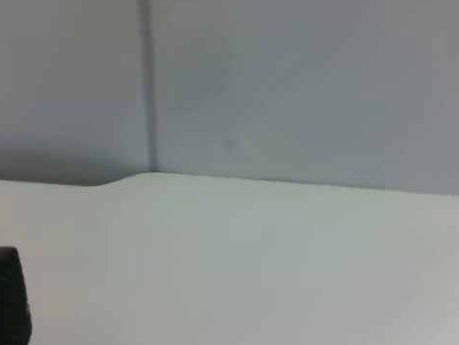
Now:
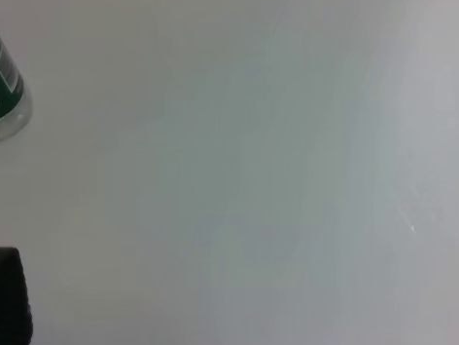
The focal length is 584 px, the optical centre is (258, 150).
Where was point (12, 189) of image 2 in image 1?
out of view
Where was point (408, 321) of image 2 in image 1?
out of view
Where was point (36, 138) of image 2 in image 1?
out of view
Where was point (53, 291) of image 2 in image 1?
out of view
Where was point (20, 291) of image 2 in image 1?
on the gripper
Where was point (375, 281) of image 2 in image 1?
out of view
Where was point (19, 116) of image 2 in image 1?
out of view
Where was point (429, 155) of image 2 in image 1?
out of view
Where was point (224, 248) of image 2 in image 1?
out of view
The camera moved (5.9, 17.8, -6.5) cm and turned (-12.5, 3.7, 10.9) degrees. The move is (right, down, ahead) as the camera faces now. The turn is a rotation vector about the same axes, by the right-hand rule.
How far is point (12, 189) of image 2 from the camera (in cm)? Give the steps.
Match in image 1: out of view, so can't triangulate
Estimated depth ≈ 40.0 cm
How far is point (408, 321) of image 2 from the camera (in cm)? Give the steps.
Match in image 1: out of view, so can't triangulate
Estimated depth ≈ 35.1 cm
